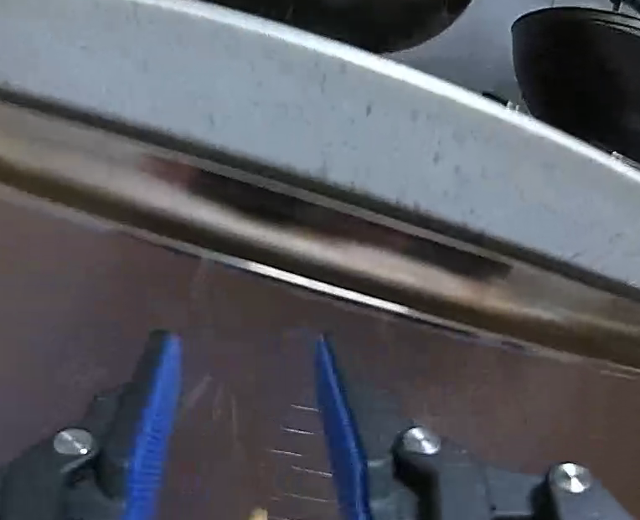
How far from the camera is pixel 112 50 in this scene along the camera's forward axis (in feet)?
0.482

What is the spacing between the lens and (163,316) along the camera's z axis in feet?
0.594

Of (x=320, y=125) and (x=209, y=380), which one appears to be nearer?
(x=320, y=125)

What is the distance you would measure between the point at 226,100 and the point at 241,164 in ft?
0.072

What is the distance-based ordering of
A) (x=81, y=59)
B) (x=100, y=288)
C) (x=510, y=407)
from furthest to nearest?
(x=510, y=407) → (x=100, y=288) → (x=81, y=59)

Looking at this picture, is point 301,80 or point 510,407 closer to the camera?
point 301,80

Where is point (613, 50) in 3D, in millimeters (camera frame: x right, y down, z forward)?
(287, -186, 402)

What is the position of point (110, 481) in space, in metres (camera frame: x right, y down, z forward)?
(-0.032, 0.037, 0.073)

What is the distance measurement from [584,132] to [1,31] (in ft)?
1.715

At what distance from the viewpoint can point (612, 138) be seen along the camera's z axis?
0.460 metres

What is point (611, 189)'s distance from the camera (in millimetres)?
177

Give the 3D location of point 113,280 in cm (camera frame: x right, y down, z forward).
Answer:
(-7.4, 0.9, 17.6)

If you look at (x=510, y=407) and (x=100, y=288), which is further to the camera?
(x=510, y=407)

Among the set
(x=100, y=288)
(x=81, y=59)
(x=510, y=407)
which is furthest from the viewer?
(x=510, y=407)

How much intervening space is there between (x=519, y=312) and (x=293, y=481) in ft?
0.381

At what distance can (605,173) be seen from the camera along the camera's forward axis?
0.572ft

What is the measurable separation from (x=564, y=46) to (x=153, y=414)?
0.509m

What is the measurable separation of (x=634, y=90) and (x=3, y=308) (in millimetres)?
523

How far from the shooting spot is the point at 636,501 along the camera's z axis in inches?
9.59

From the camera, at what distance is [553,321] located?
197mm

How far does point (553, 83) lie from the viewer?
47.9 cm

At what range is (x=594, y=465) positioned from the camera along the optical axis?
0.227 meters

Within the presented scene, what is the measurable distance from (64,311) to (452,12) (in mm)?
405
